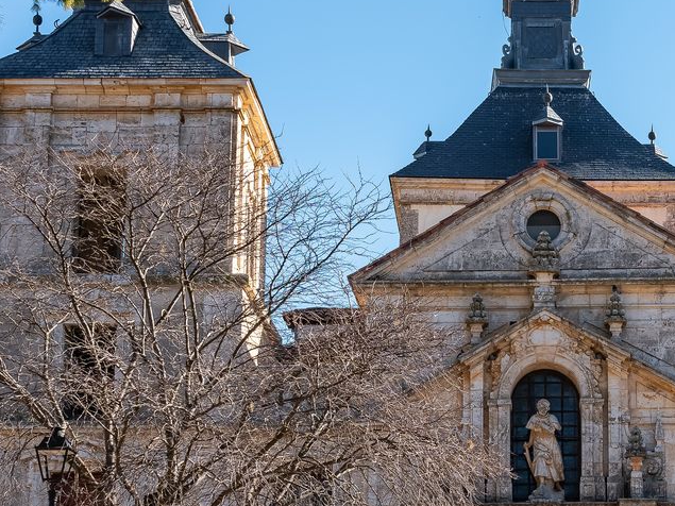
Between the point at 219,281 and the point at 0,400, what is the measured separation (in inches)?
266

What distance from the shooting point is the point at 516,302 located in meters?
27.9

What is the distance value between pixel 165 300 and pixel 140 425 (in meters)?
5.74

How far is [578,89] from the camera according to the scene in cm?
3587

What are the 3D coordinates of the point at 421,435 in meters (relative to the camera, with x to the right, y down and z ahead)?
(0.99, 2.15, 20.24)

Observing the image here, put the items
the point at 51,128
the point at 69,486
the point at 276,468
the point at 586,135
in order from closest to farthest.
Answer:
the point at 276,468
the point at 69,486
the point at 51,128
the point at 586,135

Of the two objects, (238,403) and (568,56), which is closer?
(238,403)

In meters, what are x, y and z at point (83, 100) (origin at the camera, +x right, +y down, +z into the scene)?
(-4.15, -2.52, 29.29)

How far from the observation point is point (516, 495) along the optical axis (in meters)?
27.3

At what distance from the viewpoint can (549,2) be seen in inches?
1484

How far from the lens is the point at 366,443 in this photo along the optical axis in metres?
18.5

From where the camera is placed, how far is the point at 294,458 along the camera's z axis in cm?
1814

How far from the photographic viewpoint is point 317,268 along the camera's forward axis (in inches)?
757

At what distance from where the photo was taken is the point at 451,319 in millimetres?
27958

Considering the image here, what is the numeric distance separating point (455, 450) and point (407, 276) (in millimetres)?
7347

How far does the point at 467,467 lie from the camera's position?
2130 centimetres

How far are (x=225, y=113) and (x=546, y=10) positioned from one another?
442 inches

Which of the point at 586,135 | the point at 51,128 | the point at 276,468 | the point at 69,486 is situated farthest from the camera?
the point at 586,135

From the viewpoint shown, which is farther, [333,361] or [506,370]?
[506,370]

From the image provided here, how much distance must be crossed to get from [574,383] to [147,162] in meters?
9.23

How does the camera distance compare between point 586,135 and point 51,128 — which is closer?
point 51,128

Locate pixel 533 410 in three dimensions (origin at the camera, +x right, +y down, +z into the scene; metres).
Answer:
(3.15, 2.56, 27.60)

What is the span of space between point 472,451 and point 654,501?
444 cm
